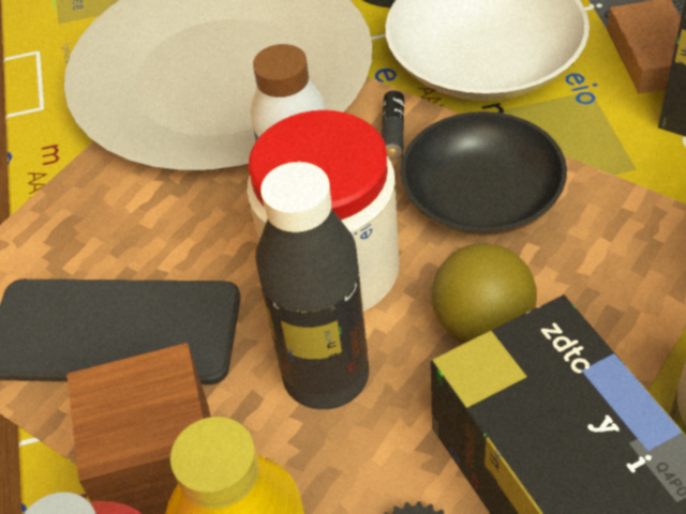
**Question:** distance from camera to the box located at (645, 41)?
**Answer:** 70.7 centimetres

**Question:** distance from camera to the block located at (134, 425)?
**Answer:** 50.3 centimetres

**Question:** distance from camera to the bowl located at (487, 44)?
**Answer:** 74.2 centimetres

